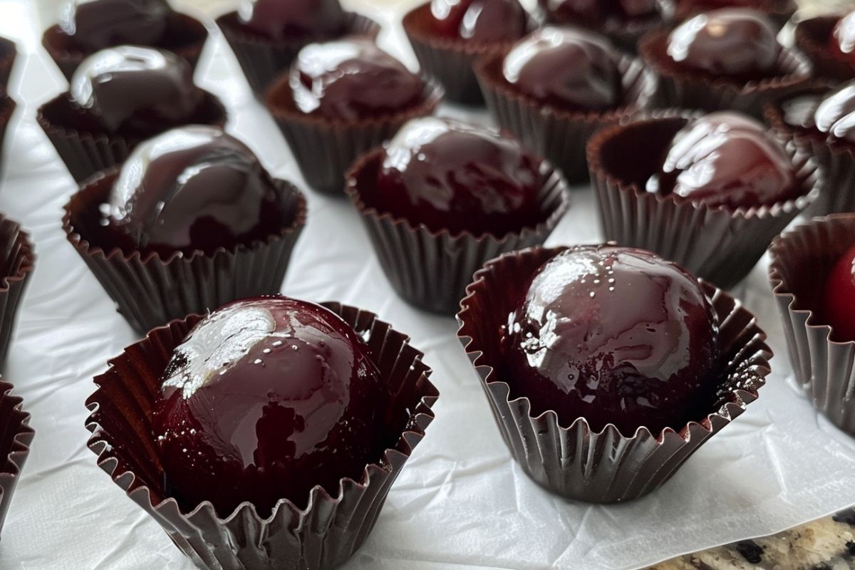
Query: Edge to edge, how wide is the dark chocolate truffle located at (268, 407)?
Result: Roughly 2.6 cm.
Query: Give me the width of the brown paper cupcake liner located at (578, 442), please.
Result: Roughly 3.2 cm.
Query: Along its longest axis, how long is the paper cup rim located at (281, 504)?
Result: Roughly 3.9 cm.
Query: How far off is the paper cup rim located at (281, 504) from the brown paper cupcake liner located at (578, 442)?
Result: Roughly 3.7 cm.
